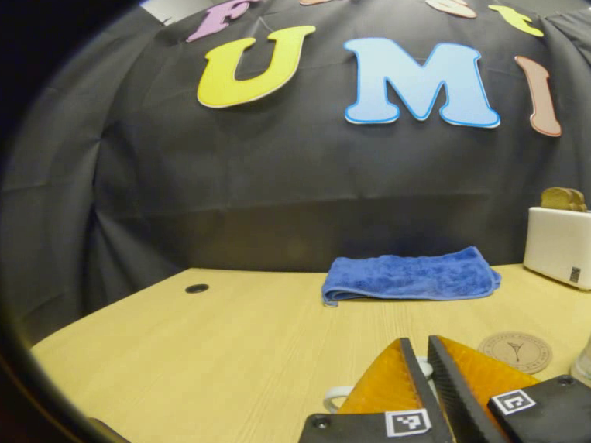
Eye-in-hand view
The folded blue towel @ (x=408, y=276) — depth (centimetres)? 43.1 centimetres
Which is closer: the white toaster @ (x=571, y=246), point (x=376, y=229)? the white toaster @ (x=571, y=246)
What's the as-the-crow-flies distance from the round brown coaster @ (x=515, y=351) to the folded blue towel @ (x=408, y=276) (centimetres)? 28.3 centimetres
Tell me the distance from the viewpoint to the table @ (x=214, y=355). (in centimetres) 26.9 centimetres
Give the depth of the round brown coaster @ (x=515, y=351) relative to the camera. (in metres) 0.152 metres
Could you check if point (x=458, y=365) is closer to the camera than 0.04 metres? nope
